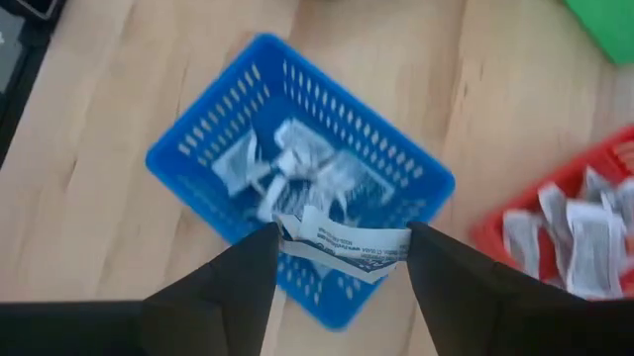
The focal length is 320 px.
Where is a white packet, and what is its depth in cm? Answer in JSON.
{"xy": [522, 223], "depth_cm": 22.4}
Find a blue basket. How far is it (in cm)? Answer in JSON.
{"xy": [271, 88], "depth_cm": 24.1}
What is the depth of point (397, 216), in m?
0.22
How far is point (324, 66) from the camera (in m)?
0.26
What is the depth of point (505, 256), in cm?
21.7
